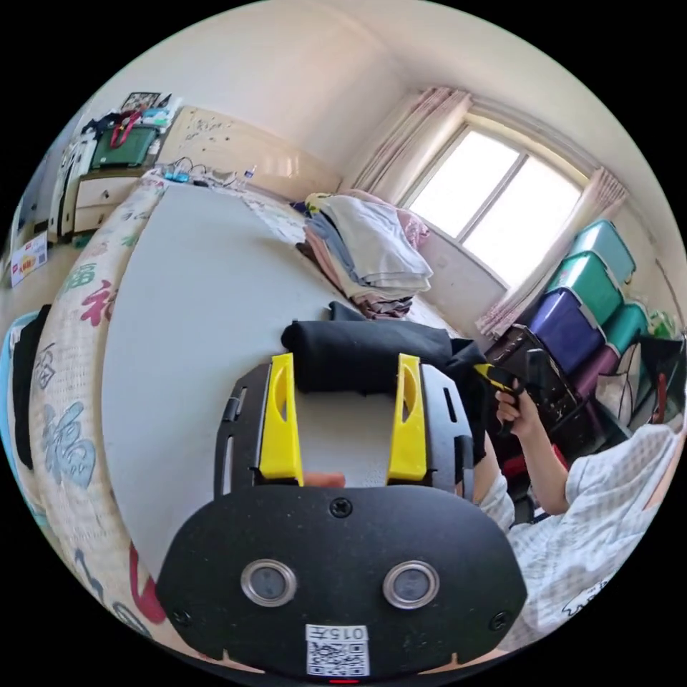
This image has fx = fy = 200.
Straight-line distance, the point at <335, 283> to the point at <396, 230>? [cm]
Straight line: 35.8 centimetres.
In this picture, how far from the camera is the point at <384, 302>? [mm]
638 millimetres.
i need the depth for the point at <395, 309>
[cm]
The camera is 69.3 centimetres from the point at <395, 309>.
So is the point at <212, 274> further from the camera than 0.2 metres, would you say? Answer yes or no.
Yes
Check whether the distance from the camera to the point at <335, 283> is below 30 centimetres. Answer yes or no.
No
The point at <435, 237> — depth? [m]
Roughly 1.543 metres.
